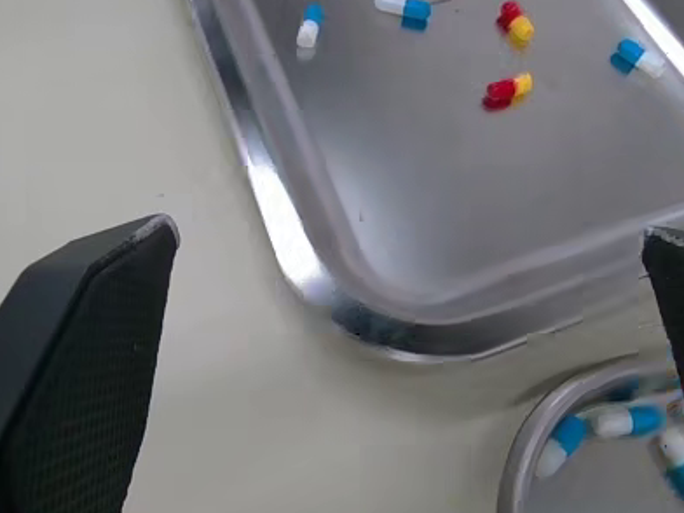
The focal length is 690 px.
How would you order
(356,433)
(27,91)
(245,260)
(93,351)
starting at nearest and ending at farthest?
1. (93,351)
2. (356,433)
3. (245,260)
4. (27,91)

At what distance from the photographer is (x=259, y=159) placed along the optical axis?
8.21 inches

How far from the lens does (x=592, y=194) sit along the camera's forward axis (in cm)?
23.9

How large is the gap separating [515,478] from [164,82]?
0.18 meters

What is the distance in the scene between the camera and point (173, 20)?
0.861 ft

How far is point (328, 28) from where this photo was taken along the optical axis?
26.5 cm

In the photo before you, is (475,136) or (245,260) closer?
(245,260)

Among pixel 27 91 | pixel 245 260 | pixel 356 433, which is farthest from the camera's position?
pixel 27 91

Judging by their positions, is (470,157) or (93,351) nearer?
(93,351)

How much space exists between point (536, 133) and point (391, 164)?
5.8cm

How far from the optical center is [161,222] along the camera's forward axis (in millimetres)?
97

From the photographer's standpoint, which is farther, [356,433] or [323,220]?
[323,220]

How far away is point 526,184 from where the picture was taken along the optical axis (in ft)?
0.79

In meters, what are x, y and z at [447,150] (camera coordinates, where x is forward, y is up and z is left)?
(0.244, 0.038, -0.038)

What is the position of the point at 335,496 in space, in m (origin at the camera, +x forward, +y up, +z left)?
(0.191, -0.065, 0.002)

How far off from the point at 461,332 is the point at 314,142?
0.09 m

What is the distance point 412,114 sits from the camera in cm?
25.0

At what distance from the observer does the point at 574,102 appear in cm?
25.8

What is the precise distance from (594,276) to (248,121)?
0.12m

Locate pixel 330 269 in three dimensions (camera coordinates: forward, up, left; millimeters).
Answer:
(194, -4, 3)

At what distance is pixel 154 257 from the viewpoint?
0.303 ft

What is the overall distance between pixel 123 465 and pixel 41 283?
2.3cm

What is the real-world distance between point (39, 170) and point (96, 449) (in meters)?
0.18
